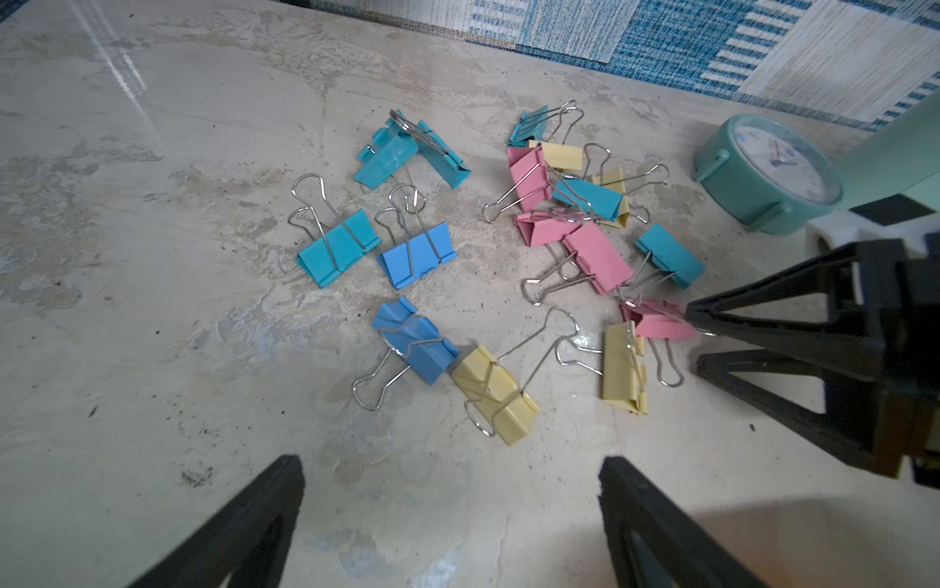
| end effector lateral offset to the blue clip at [414, 338] (mm) | left 23 |
| the blue clip at [414, 338] forward separation from fingertips along the tool axis (mm) | 91 |
